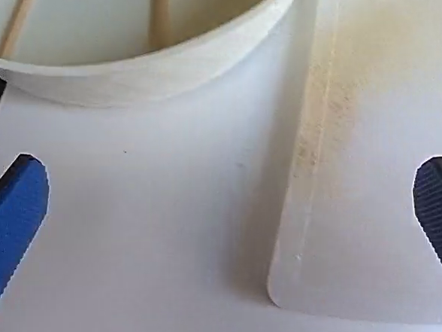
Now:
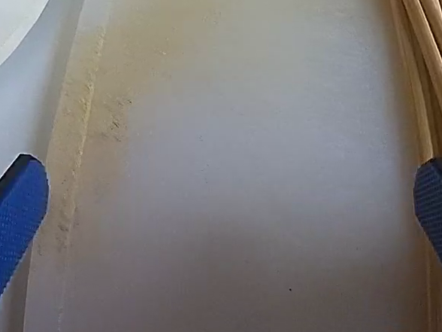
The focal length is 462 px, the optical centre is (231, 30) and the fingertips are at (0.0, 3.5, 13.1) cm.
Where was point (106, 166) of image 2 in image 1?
[340, 127]
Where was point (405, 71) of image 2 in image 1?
out of view
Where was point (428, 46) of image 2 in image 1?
out of view
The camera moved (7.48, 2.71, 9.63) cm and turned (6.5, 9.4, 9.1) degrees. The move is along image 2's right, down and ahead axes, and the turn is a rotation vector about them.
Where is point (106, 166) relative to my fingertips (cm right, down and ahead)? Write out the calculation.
Same point in image 1: (340, 127)
Lens distortion: too large to triangulate
Estimated depth ≈ 15.6 cm
Right of the camera ≈ -4.5 cm
Down from the camera ≈ 4.9 cm
From the fingertips = (right, down, depth) - fingertips = (-4.5, 4.9, 15.6) - (0.0, 3.5, 13.1) = (-4.5, 1.4, 2.5) cm
Is that point where the fingertips would close? no
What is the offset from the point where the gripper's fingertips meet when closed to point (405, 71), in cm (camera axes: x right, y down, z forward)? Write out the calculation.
Same point in image 1: out of view, so can't triangulate
Estimated depth ≈ 18.6 cm
Right of the camera ≈ 7.4 cm
Down from the camera ≈ 1.7 cm
From the fingertips = (right, down, depth) - fingertips = (7.4, 1.7, 18.6) - (0.0, 3.5, 13.1) = (7.4, -1.8, 5.5) cm
Is that point where the fingertips would close? no
